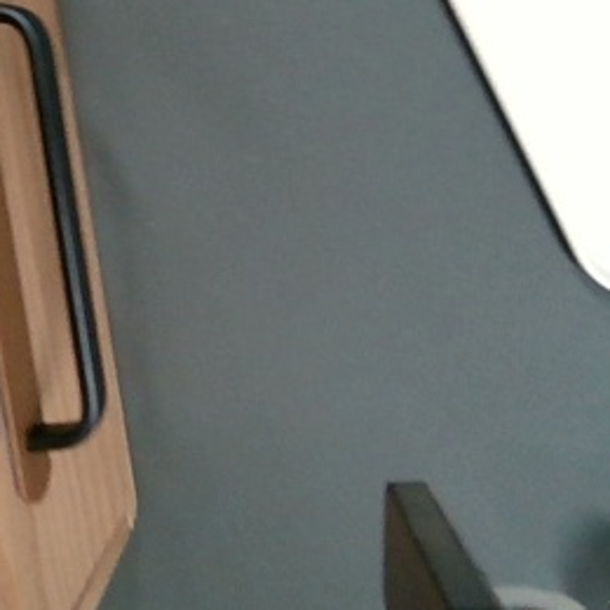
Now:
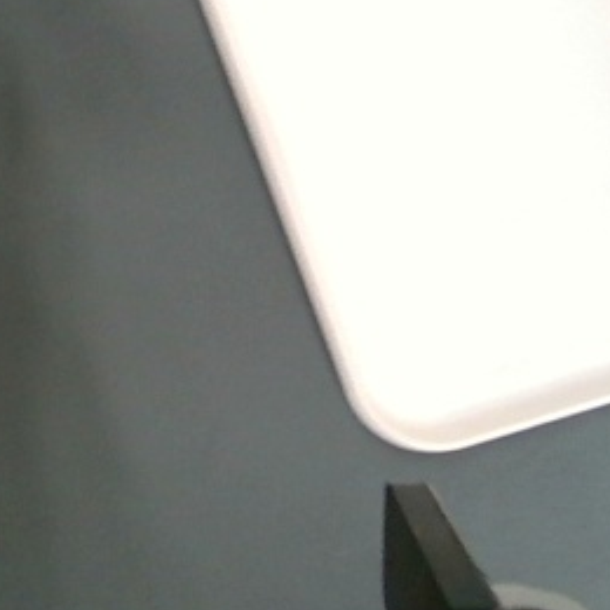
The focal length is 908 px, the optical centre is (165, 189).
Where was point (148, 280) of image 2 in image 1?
[378, 181]
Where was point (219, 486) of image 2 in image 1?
[458, 358]
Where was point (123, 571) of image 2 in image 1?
[375, 442]
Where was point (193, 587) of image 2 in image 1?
[441, 450]
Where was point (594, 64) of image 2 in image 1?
out of view
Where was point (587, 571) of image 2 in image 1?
out of view
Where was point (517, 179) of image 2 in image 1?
out of view
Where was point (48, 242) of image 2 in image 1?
[282, 158]
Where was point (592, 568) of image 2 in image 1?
out of view
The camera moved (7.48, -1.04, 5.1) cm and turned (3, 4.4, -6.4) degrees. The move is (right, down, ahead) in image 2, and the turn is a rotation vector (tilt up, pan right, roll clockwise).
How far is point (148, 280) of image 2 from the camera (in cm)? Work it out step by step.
Same point in image 1: (378, 181)
Lens distortion: small
Corrected for the turn = (378, 181) rotated by (-3, -4.4, 6.4) degrees = (303, 248)
Disparity in x = 303 - 148 = 155 px
Pixels from centre = 303 - 165 = 138 px
Depth = (focal length * move right - pixels from centre * move ahead) / disparity = (908 * 7.48 - 138 * 5.1) / 155 = (6791.84 - 703.8) / 155 = 6088.04 / 155 = 39.3 cm
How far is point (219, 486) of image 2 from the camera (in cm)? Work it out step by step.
Same point in image 1: (458, 358)
Lens distortion: small
Corrected for the turn = (458, 358) rotated by (-3, -4.4, 6.4) degrees = (363, 431)
Disparity in x = 363 - 219 = 144 px
Pixels from centre = 363 - 165 = 198 px
Depth = (focal length * move right - pixels from centre * move ahead) / disparity = (908 * 7.48 - 198 * 5.1) / 144 = (6791.84 - 1009.8) / 144 = 5782.04 / 144 = 40.2 cm
